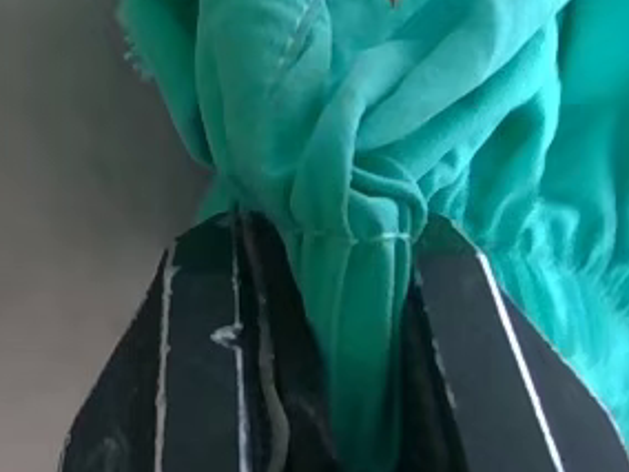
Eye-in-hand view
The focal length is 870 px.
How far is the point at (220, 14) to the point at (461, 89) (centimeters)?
2.8 cm.

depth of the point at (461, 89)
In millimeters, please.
94 mm.

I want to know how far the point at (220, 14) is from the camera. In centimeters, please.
8.1 cm.

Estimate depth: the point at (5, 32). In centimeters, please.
10.6 cm.

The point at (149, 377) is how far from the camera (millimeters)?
65 mm.

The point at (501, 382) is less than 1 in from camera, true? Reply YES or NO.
NO.

